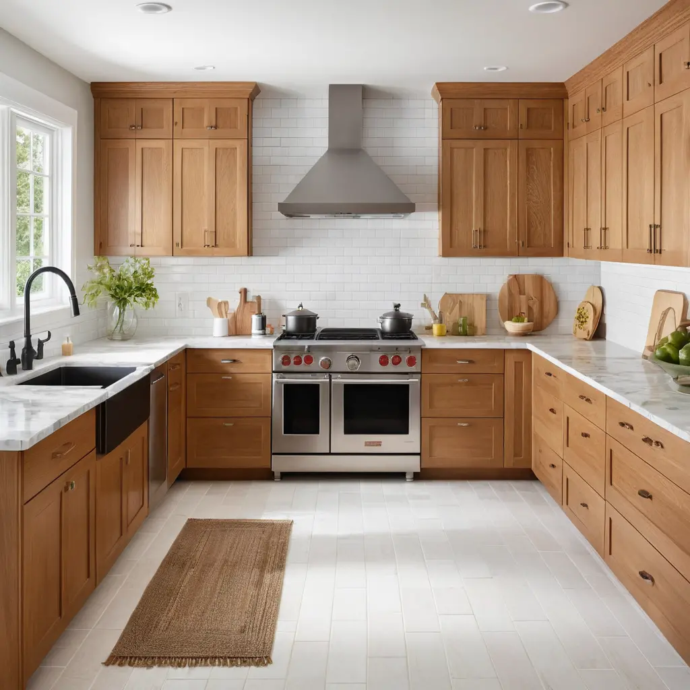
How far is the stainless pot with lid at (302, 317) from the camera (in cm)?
530.1
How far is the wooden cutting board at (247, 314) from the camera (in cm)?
562.1
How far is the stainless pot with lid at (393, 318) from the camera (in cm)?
529.7
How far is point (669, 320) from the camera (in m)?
4.285
